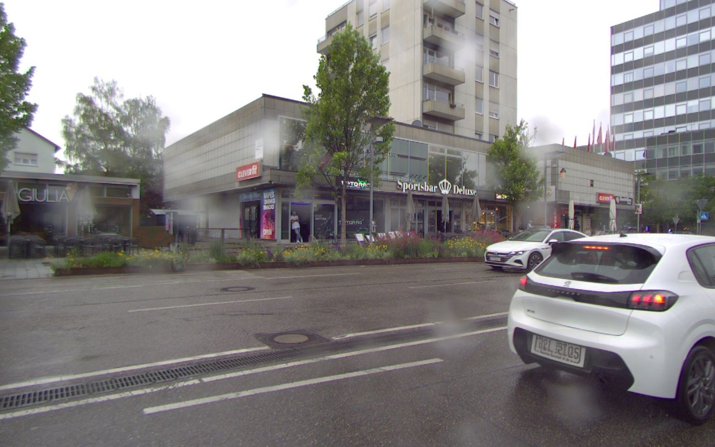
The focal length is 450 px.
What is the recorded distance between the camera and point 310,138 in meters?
22.7

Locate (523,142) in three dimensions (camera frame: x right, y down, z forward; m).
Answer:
(12.21, -5.72, 32.59)

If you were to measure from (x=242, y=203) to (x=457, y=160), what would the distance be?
1809 centimetres

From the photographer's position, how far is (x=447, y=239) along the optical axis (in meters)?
19.1

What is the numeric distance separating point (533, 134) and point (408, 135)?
895 centimetres

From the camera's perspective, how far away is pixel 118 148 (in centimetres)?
6042

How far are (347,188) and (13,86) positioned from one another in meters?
16.8

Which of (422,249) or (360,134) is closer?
(422,249)

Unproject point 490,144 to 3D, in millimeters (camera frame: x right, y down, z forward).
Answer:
(9883, -5636, 32912)

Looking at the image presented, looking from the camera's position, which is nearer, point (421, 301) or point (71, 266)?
point (421, 301)

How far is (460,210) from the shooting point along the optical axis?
113ft

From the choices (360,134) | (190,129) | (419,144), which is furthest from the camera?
(190,129)

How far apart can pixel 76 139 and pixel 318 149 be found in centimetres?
5540

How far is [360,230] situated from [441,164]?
48.2 feet

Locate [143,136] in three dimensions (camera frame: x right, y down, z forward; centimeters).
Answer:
(-3056, -1197, 6606)

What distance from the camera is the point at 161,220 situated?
26644mm

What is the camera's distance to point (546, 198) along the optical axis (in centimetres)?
3626

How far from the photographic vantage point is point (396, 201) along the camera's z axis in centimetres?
3052

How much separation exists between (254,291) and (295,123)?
2036 centimetres

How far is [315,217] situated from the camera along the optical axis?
87.7ft

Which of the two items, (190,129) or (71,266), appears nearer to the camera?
(71,266)

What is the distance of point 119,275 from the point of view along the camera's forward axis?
12.3m

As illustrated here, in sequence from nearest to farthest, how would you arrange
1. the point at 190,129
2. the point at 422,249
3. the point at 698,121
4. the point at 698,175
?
the point at 422,249 → the point at 190,129 → the point at 698,175 → the point at 698,121
